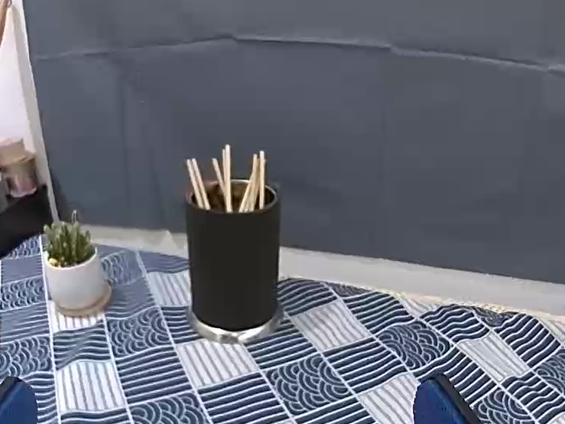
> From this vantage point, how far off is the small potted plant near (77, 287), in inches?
Approx. 22 in.
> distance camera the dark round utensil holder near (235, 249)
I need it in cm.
Approx. 49 cm.
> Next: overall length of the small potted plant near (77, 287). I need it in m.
Approx. 0.12 m.
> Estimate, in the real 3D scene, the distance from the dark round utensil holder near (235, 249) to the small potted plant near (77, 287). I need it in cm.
Approx. 21 cm.
